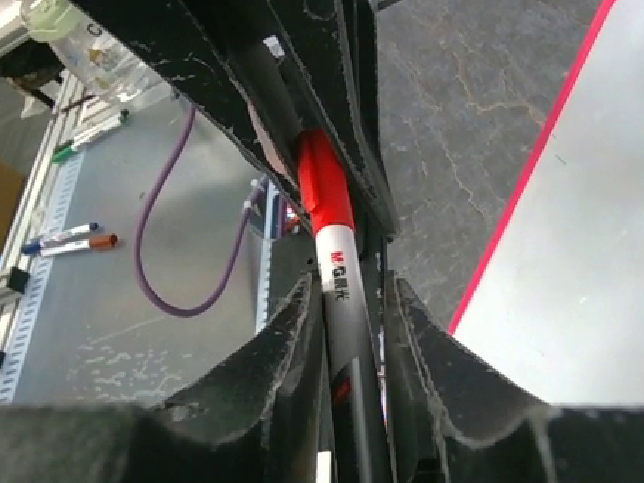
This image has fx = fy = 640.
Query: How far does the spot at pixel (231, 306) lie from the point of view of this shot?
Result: 617 mm
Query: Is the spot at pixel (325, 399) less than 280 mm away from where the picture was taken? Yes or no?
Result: Yes
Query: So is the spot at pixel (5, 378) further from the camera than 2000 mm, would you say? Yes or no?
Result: No
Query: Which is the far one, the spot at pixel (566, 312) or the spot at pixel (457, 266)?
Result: The spot at pixel (457, 266)
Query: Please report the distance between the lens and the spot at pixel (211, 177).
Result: 737 mm
